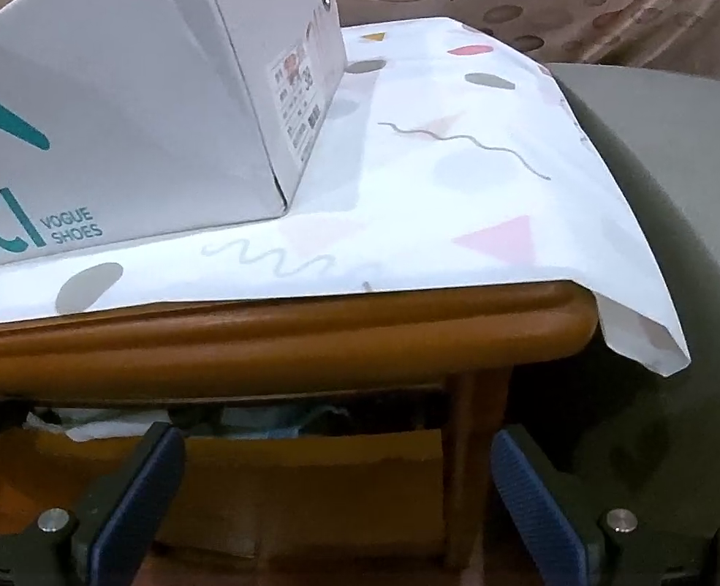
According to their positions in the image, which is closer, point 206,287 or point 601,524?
point 601,524

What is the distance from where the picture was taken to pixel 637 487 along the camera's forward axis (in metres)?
0.225

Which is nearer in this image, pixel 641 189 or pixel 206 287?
pixel 206 287

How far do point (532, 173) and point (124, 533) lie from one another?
6.68 inches

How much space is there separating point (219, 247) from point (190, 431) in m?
0.127

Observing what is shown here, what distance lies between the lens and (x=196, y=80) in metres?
0.123

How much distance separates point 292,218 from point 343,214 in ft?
0.063

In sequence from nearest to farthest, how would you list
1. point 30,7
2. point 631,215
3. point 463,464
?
point 30,7, point 631,215, point 463,464

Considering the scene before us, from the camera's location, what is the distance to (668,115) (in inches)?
10.09

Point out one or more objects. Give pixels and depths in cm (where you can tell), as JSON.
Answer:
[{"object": "underwear", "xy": [272, 418], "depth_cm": 23.0}, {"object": "patterned cloth", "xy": [462, 205], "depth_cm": 14.6}, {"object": "open drawer", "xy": [301, 476]}]

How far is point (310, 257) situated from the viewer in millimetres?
139

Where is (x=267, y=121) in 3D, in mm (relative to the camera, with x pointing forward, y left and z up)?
(143, 31, 58)

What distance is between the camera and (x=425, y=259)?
128mm

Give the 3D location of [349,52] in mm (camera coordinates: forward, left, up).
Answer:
(341, 7, 202)

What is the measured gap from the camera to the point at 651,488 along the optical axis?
0.205 metres

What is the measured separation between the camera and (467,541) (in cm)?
37.1

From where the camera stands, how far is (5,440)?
23.3 centimetres

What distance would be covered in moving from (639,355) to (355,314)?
0.355 feet
